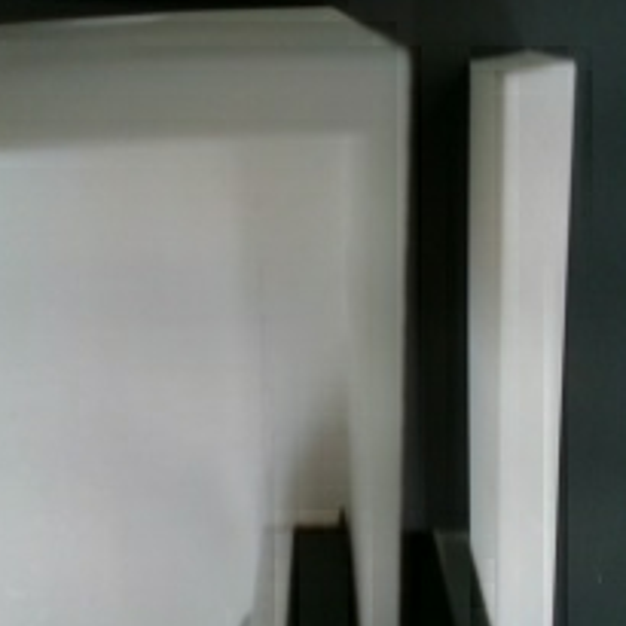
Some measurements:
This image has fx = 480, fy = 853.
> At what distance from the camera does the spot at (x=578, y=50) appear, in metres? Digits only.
0.163
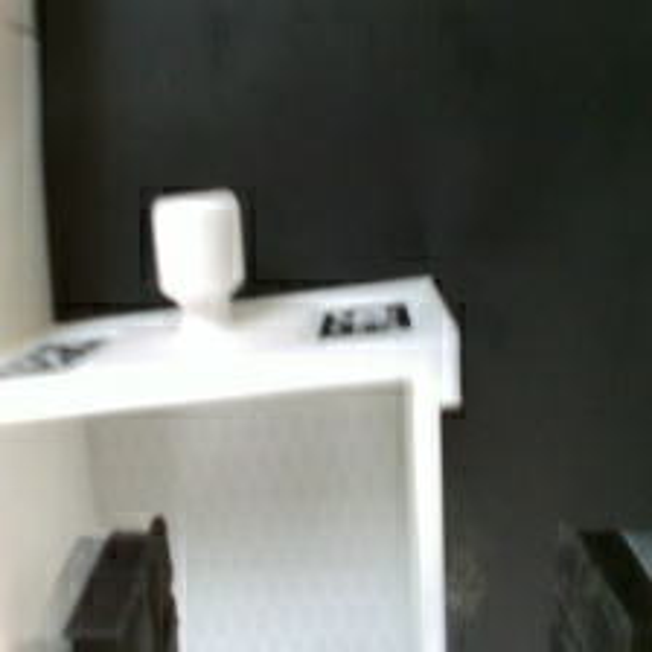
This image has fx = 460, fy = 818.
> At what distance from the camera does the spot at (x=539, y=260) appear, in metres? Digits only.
0.132
